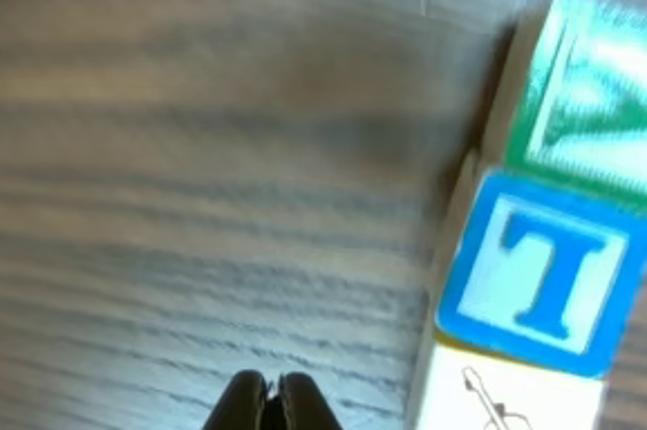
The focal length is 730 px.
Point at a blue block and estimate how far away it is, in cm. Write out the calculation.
Location: (556, 249)
Edge pixels: (460, 247), (632, 305)
Size in the image = √((632 - 460)² + (305 - 247)²) = 182 px
Real size ≈ 3.0 cm
Distance = focal length · real size / size in the image = 730 · 3.0 / 182 = 12.0 cm
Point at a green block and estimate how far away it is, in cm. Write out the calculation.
Location: (601, 115)
Edge pixels: (577, 189), (635, 10)
Size in the image = √((635 - 577)² + (189 - 10)²) = 188 px
Real size ≈ 3.0 cm
Distance = focal length · real size / size in the image = 730 · 3.0 / 188 = 11.6 cm
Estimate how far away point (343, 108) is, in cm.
15.6
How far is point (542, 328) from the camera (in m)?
0.123
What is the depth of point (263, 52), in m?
0.158
